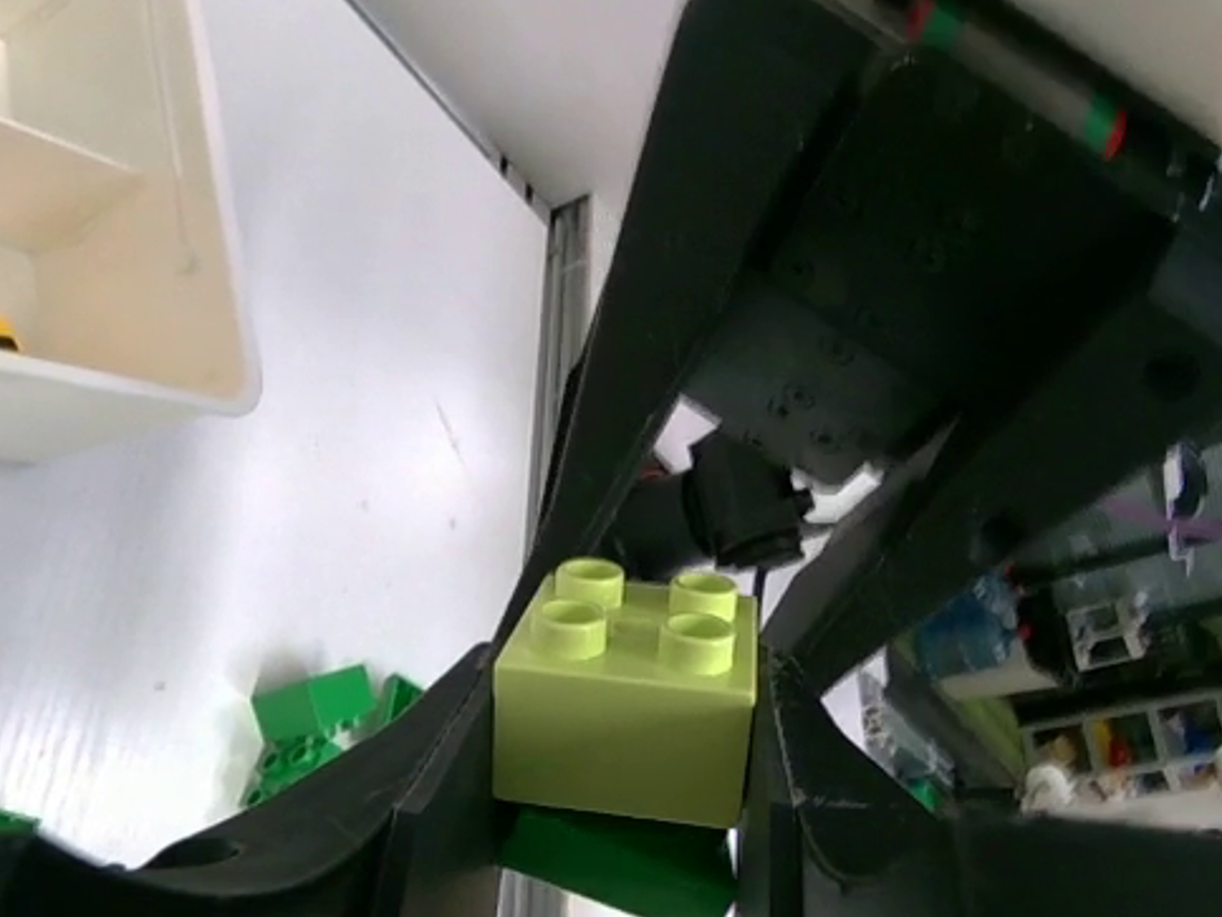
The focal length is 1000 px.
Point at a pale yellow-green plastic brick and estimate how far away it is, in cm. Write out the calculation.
Location: (627, 683)
Opposite edges: (494, 675), (753, 705)
Span in the image = sqrt((753 - 494)^2 + (705 - 675)^2) = 261 px
True span ≈ 3.1 cm
Depth = focal length * true span / span in the image = 1000 * 3.1 / 261 = 11.9 cm
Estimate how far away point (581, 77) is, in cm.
67.3
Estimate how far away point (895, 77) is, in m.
0.119
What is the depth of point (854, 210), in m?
0.140
